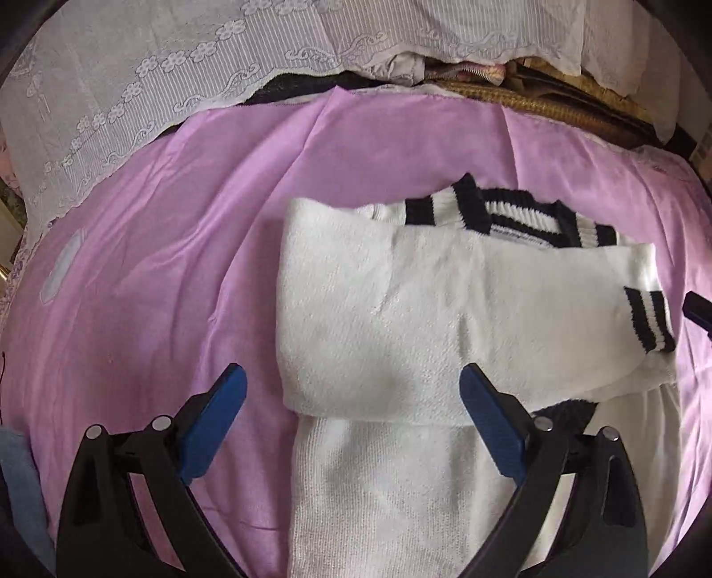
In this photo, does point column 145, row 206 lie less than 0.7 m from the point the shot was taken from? yes
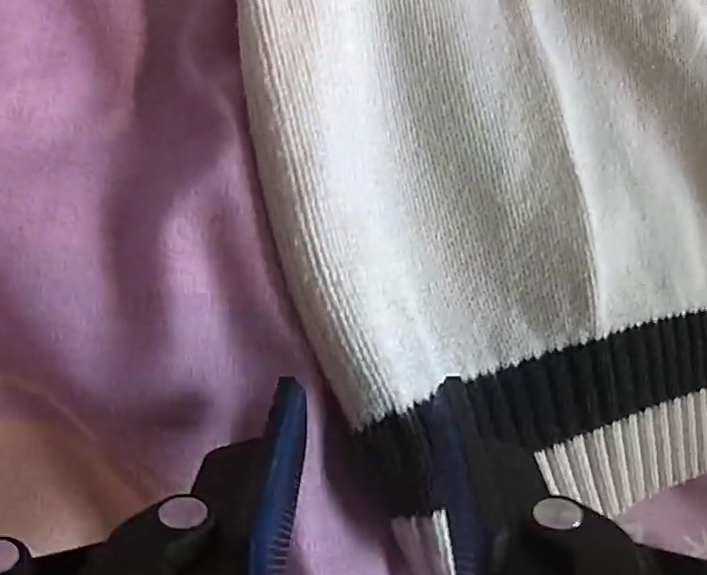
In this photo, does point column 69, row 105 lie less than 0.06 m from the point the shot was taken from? no
